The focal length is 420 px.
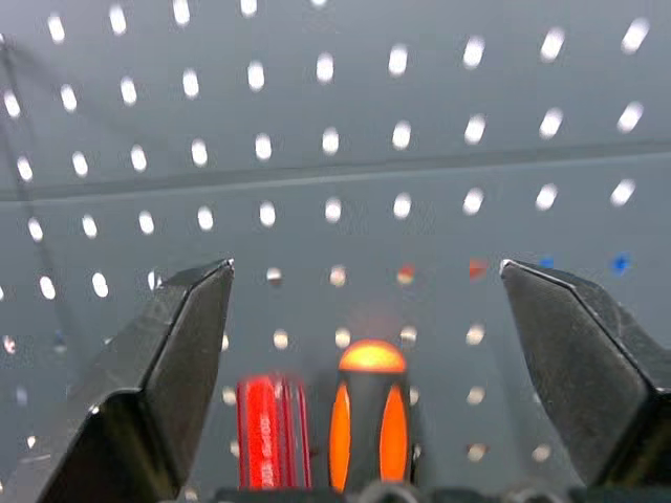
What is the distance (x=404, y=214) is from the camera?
156mm

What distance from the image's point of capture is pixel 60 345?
18.4 cm

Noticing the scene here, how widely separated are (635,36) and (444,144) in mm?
72

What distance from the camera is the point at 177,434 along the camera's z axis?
6.8 cm

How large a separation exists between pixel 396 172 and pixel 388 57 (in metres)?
0.041

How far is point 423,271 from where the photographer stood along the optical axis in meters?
0.158

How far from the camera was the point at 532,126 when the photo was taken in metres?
0.146

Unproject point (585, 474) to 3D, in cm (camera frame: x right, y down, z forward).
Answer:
(4.4, 3.9, 7.1)

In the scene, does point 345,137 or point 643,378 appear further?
point 345,137

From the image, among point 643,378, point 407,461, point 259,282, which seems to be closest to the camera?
point 643,378

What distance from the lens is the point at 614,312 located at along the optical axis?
7.2cm

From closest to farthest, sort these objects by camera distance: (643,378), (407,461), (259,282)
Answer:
(643,378)
(407,461)
(259,282)

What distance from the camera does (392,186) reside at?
155mm

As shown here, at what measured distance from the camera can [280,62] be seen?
15.2 cm

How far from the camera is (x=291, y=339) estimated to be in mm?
167

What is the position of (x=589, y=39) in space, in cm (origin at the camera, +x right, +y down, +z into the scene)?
(8.7, -7.3, 13.9)

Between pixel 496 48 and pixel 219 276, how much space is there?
0.124 meters

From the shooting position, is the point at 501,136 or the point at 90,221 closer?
the point at 501,136

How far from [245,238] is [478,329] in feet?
0.318

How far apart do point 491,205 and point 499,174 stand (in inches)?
0.46

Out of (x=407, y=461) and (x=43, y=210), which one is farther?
(x=43, y=210)

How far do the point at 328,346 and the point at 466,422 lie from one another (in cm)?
6.2

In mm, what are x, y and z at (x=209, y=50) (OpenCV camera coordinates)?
(-47, -76, 154)
